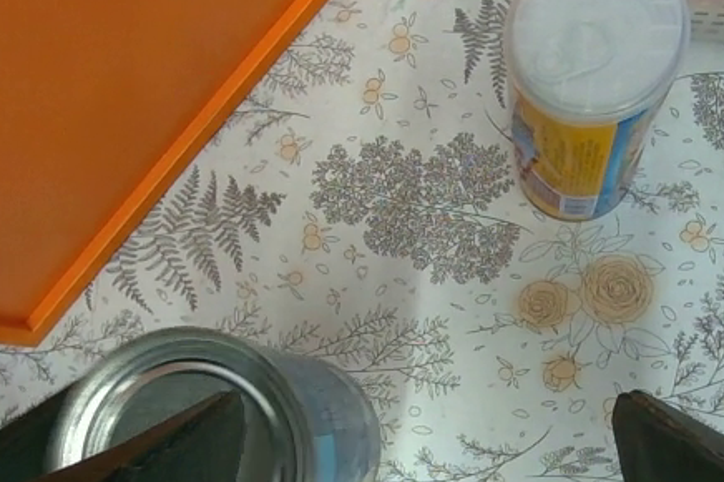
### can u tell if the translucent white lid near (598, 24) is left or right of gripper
Right.

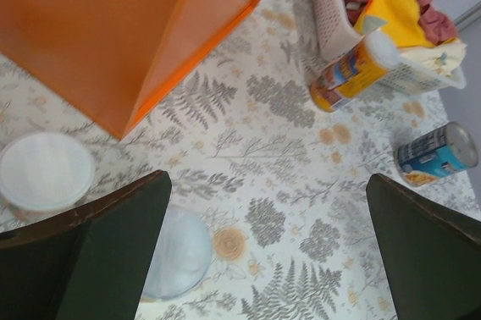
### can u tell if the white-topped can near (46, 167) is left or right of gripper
Left.

